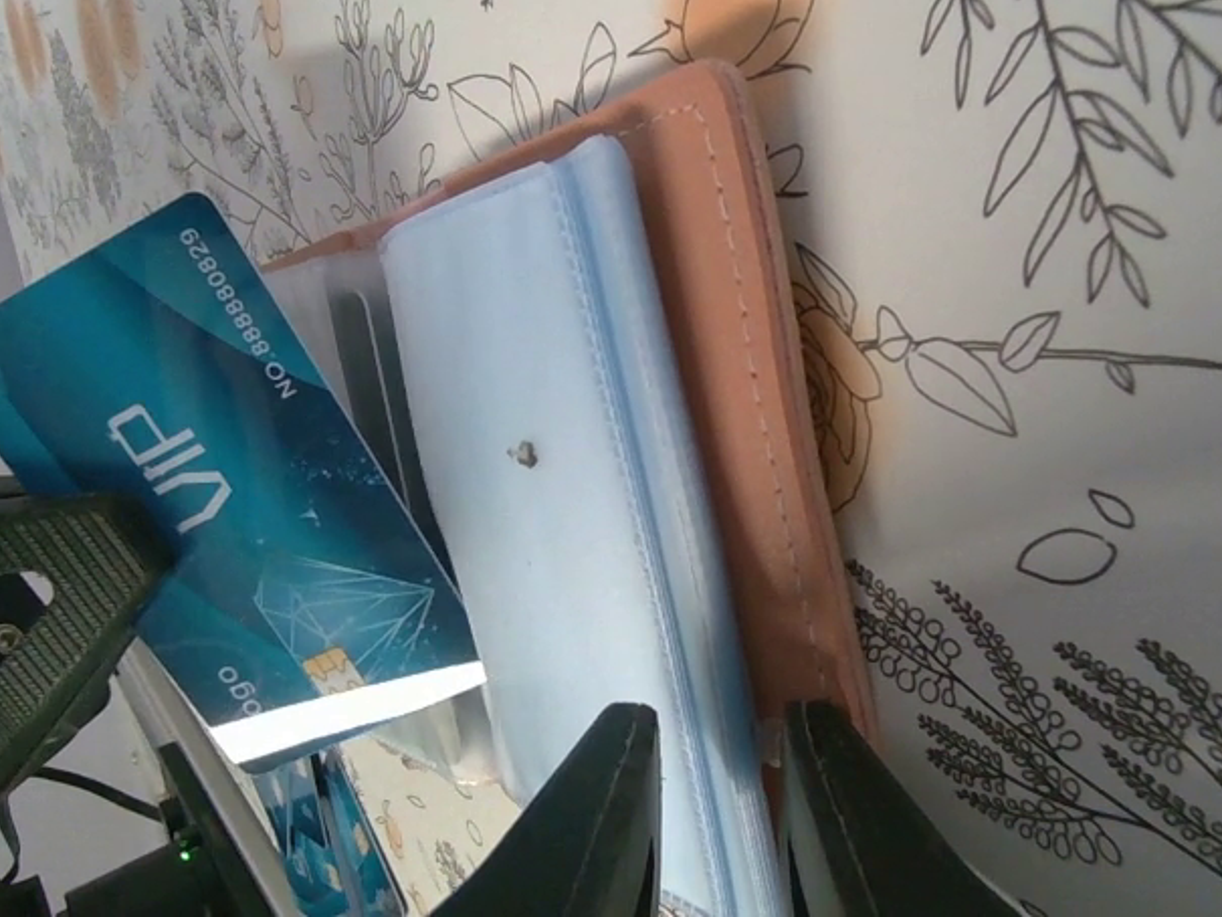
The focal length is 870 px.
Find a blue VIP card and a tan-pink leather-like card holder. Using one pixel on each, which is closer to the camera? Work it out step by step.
Blue VIP card: at (136, 382), depth ≈ 13.1 cm
Tan-pink leather-like card holder: at (683, 124), depth ≈ 8.3 cm
Comparison: 8.3 < 13.1
Closer: tan-pink leather-like card holder
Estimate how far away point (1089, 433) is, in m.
0.068
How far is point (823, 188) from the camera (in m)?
0.082
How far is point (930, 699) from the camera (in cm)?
8.7
